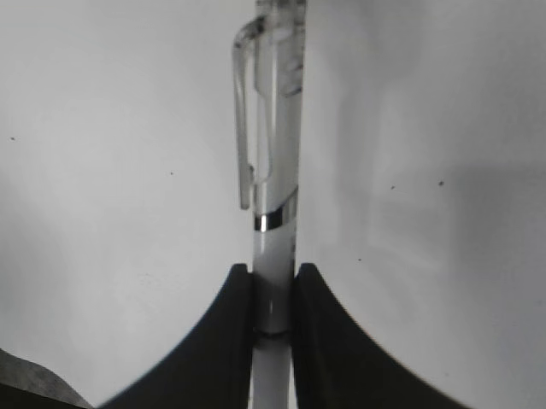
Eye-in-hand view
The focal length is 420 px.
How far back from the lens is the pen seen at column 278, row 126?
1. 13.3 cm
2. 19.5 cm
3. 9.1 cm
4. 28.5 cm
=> 3
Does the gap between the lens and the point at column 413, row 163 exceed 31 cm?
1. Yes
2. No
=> 2
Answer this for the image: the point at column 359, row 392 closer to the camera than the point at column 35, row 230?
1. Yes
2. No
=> 1
